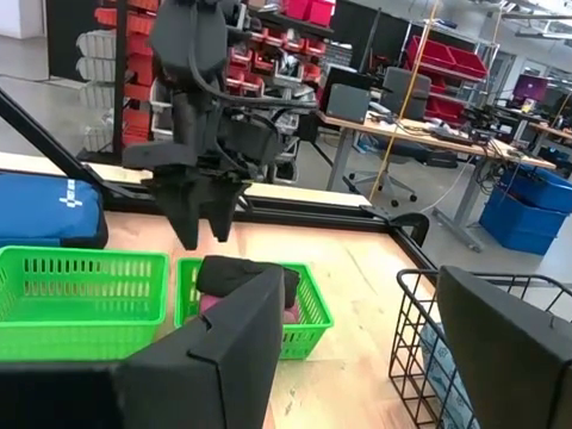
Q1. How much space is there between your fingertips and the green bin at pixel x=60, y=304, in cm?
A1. about 40.2 cm

